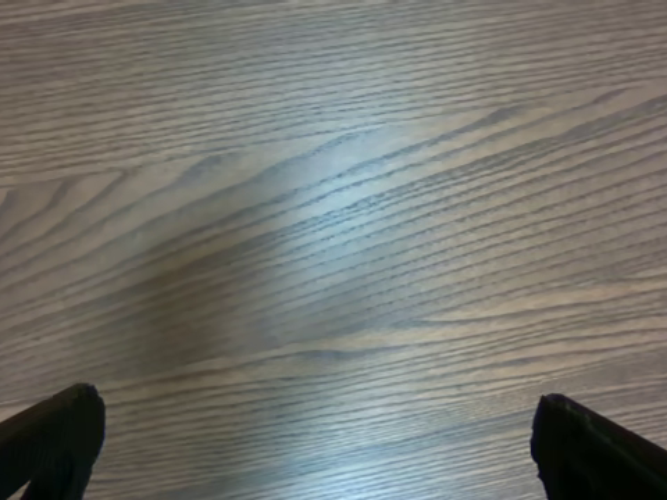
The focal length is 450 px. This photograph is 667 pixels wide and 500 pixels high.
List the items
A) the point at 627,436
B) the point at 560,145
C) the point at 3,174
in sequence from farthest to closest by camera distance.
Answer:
the point at 560,145 > the point at 3,174 > the point at 627,436

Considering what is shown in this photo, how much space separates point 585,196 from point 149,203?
27.1 cm

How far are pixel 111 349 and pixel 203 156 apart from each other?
12.5 centimetres

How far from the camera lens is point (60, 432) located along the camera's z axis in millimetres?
79

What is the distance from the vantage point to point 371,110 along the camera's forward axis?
272 millimetres

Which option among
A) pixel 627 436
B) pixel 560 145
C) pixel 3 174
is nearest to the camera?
pixel 627 436

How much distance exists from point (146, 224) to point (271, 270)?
7.7 centimetres

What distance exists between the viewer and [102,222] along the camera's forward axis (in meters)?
0.26

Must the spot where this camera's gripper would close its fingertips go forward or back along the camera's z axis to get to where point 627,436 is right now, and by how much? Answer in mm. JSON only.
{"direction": "back", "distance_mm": 22}

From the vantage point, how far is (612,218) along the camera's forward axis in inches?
11.62

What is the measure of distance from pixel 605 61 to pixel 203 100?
0.25 metres

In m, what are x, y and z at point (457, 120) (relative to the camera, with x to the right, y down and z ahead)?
(0.076, -0.080, 0.279)

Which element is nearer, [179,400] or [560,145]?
[179,400]

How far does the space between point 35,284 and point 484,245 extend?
0.27 m

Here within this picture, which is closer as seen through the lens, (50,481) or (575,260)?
(50,481)

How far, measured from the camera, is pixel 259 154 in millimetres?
265

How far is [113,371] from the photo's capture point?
26.0 cm

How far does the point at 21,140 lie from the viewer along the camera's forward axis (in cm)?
24.8

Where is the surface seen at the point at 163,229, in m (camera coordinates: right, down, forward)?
(-0.099, -0.012, 0.260)

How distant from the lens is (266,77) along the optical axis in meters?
0.26

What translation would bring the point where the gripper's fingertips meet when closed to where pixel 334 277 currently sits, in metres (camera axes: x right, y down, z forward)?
(0.004, -0.018, 0.179)

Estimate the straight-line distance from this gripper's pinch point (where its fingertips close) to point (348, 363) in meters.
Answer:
0.19

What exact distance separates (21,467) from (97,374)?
0.699 feet

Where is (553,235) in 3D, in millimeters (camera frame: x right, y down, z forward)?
(140, -9, 291)

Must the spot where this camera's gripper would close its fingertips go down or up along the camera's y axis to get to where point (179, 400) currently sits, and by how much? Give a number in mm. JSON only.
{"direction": "down", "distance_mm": 56}

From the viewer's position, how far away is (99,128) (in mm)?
253
